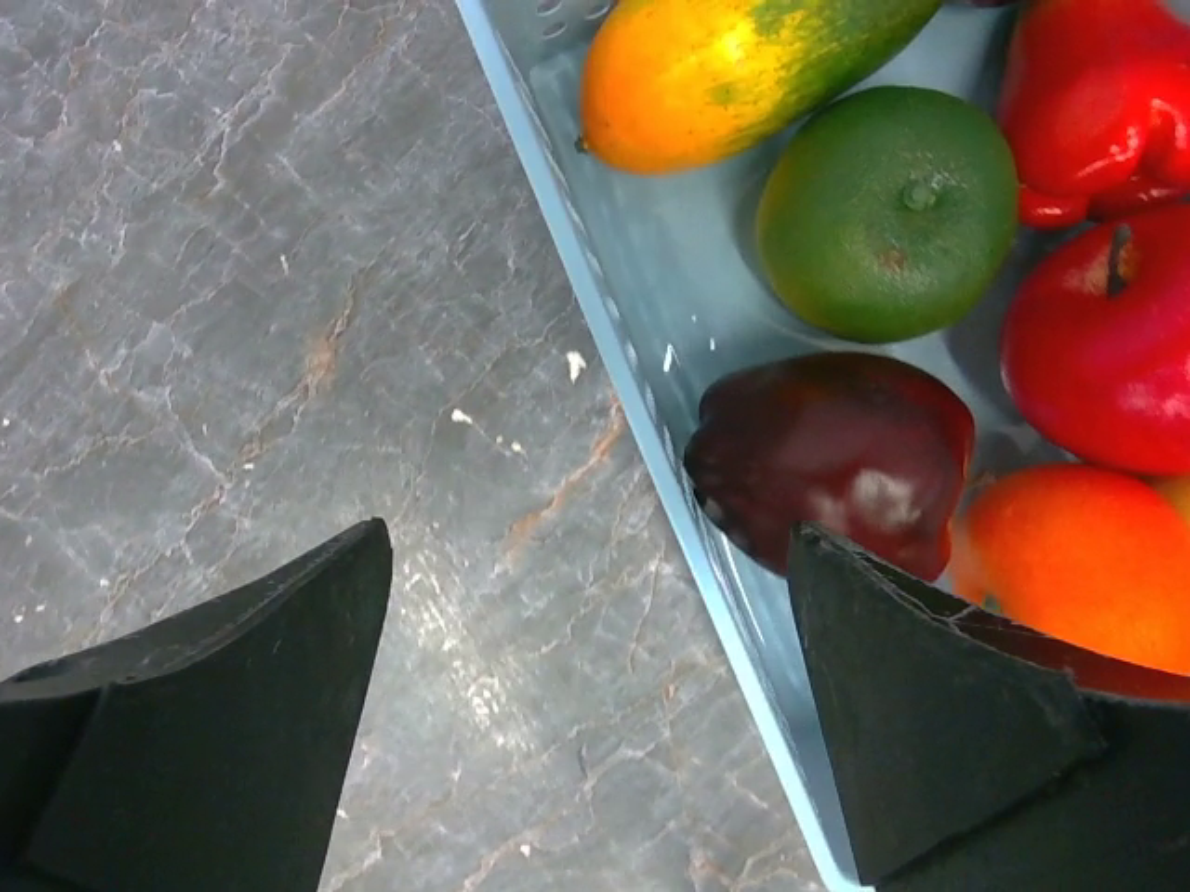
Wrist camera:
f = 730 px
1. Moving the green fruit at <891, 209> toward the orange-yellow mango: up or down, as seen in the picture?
up
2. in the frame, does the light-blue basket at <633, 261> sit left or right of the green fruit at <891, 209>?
left
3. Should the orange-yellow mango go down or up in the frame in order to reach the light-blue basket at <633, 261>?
down
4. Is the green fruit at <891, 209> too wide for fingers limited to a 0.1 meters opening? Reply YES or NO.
NO
